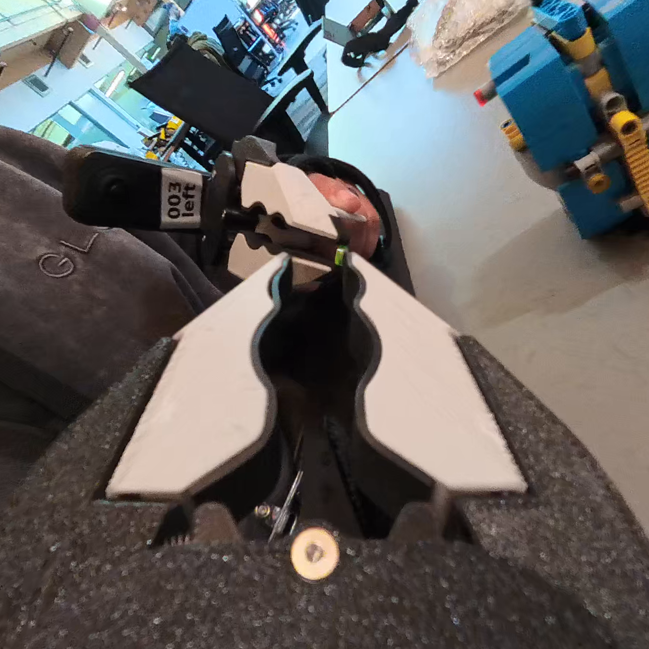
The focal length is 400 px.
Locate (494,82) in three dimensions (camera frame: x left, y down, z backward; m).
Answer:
(-0.073, -0.104, -0.165)

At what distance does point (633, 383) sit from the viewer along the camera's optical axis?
0.589ft

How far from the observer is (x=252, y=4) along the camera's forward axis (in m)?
4.596

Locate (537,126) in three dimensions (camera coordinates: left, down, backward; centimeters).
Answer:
(-9.0, -8.5, -16.4)

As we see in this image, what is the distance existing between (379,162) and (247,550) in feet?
1.541

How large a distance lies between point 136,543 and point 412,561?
0.038 metres

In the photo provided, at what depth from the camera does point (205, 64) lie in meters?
1.322

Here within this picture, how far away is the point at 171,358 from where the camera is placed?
8.9 centimetres

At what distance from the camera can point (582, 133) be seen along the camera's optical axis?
163mm

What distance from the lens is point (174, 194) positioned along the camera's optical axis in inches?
10.05

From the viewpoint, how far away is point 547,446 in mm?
71

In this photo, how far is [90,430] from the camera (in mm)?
74

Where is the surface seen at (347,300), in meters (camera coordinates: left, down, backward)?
(-0.007, -0.008, -0.129)

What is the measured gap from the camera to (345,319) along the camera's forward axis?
1.019ft
